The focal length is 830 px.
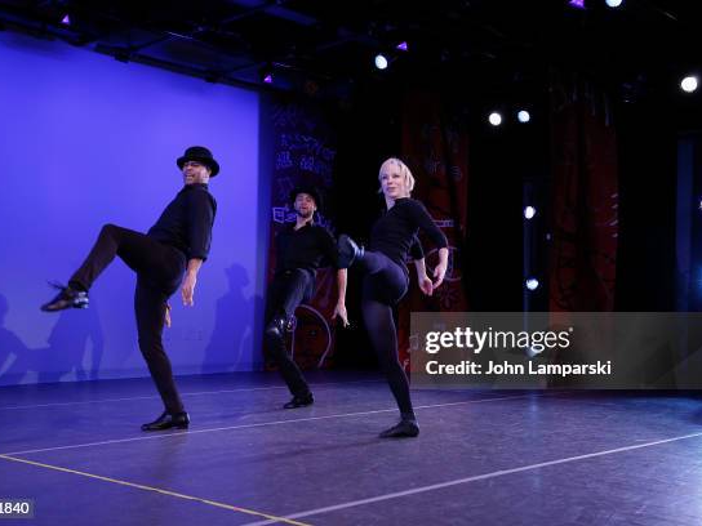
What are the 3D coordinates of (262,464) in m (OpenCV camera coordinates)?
(-0.41, 0.93, 3.84)

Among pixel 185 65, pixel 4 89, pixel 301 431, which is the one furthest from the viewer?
pixel 185 65

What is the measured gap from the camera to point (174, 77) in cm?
955

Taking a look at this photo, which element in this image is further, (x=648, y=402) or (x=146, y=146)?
(x=146, y=146)

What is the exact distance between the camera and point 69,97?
855 cm

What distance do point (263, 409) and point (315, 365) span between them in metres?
4.38

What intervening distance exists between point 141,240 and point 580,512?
2639mm

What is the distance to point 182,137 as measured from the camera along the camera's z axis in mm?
9536

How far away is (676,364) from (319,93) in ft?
17.4

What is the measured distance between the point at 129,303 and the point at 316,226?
3372 millimetres

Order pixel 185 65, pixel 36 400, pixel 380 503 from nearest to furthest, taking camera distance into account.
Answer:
pixel 380 503 → pixel 36 400 → pixel 185 65

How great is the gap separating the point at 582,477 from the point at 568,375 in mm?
5550

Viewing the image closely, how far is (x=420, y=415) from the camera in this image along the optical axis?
229 inches

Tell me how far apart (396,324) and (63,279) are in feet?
12.8

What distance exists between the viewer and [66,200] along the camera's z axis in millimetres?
8483

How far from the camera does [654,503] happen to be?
316 centimetres

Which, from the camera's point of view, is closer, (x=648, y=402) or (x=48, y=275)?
(x=648, y=402)

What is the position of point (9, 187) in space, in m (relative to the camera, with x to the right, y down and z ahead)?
(-3.33, -0.74, 8.08)

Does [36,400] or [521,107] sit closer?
[36,400]

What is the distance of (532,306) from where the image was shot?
11144mm

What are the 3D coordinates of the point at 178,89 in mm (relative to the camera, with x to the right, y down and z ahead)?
(-1988, -2003, 9575)

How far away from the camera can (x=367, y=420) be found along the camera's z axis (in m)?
5.47

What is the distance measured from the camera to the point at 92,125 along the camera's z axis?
8.71 m
